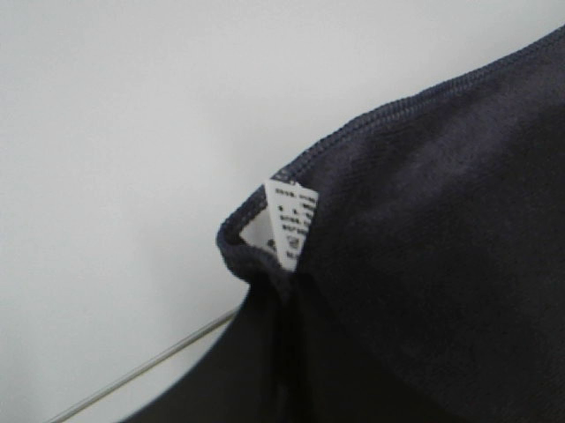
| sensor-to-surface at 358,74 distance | 11.8 in |
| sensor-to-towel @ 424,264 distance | 8.2 in |
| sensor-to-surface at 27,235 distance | 11.6 in |
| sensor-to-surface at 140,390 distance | 8.8 in |
